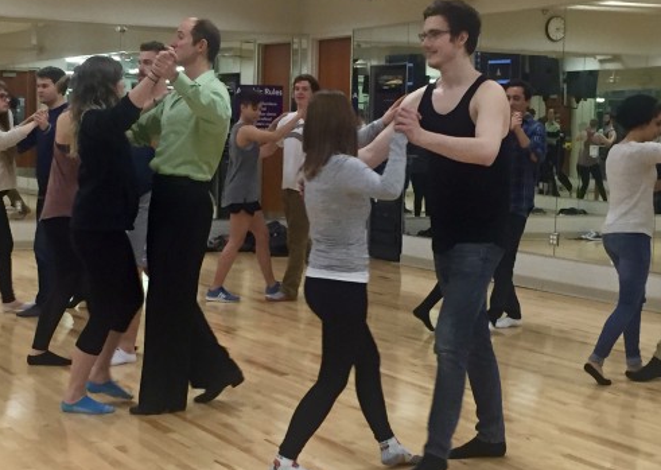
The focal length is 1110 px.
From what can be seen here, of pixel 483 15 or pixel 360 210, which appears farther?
pixel 483 15

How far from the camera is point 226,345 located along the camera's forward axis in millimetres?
6591

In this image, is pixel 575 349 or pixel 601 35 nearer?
pixel 575 349

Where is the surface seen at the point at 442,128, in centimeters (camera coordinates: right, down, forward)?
(39, -37, 390)

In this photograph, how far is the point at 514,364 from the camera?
6272mm

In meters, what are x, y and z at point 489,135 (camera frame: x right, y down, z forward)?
(0.54, -0.34, 3.75)

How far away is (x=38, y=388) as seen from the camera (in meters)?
5.43

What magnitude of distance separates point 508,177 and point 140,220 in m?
3.42

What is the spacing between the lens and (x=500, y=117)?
12.4 feet

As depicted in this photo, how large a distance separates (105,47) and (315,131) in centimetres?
853

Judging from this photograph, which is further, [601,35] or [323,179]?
[601,35]

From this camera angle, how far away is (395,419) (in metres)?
4.99

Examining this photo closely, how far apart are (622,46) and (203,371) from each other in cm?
523

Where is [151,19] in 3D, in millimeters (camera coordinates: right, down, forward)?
(-1931, -2323, 12057)

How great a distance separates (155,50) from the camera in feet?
17.6

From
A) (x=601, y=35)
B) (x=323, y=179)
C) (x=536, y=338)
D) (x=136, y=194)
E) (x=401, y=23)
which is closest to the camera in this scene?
(x=323, y=179)

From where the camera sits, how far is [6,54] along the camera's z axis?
1169 centimetres

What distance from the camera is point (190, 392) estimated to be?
5.37m

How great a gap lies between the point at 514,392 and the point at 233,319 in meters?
2.47

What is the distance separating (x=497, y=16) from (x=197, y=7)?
376 cm

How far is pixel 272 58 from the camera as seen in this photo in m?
13.1

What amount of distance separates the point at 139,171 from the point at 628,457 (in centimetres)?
339

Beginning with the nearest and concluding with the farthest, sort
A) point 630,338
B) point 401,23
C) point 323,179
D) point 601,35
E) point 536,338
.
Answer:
point 323,179, point 630,338, point 536,338, point 601,35, point 401,23
